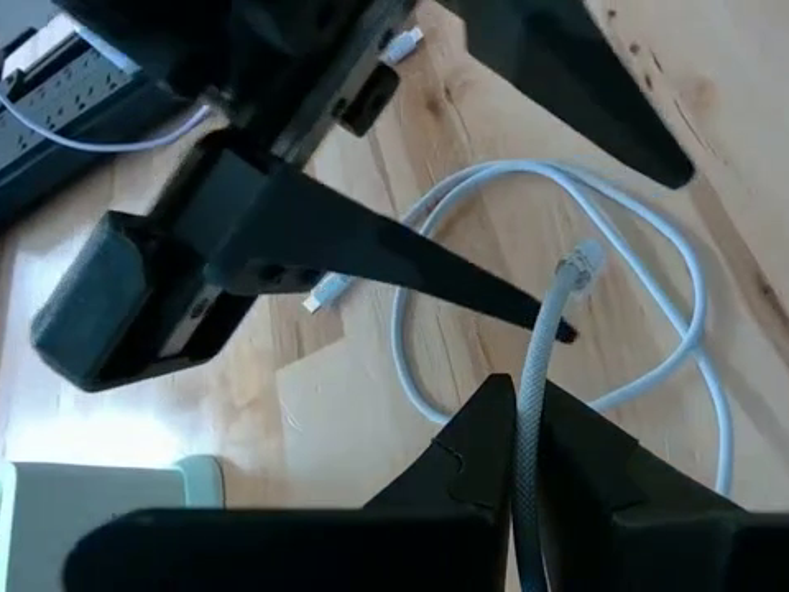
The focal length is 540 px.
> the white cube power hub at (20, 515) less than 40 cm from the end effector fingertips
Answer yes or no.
Yes.
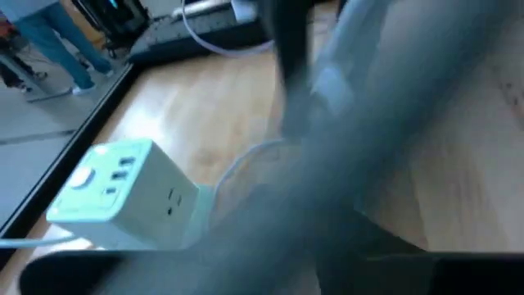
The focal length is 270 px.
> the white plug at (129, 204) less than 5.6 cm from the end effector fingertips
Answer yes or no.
No.
